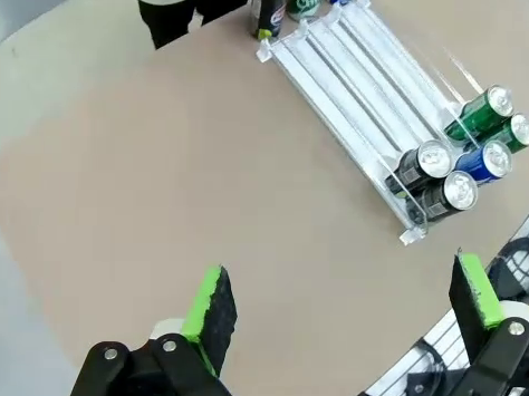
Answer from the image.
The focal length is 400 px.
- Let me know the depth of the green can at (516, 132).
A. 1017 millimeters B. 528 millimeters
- B.
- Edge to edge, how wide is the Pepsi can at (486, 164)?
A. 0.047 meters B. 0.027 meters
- A.
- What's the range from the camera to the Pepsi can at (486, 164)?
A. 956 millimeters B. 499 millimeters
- B.
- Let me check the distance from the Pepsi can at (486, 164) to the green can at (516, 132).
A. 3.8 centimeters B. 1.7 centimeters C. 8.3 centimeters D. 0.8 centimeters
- C.
